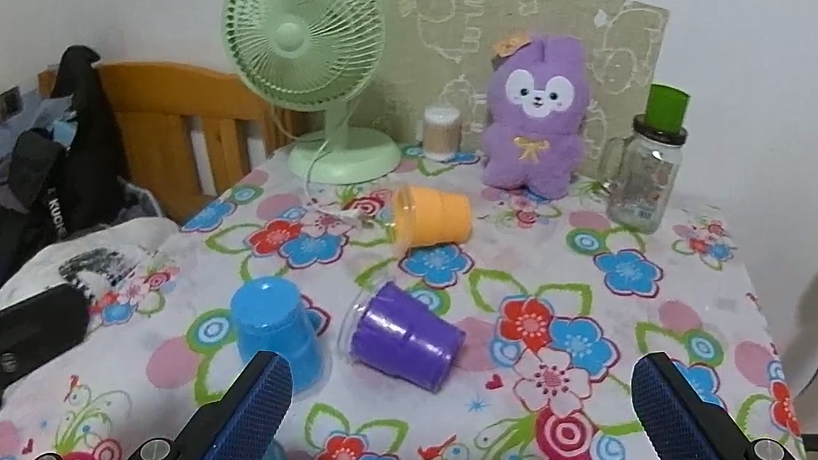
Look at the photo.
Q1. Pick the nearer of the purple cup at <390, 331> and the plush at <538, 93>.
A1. the purple cup

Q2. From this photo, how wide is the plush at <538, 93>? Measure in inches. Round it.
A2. about 5 in

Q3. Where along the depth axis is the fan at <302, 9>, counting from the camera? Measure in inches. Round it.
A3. about 17 in

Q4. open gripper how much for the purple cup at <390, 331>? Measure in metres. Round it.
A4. about 0.08 m

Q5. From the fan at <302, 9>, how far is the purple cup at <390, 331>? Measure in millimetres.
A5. about 370 mm

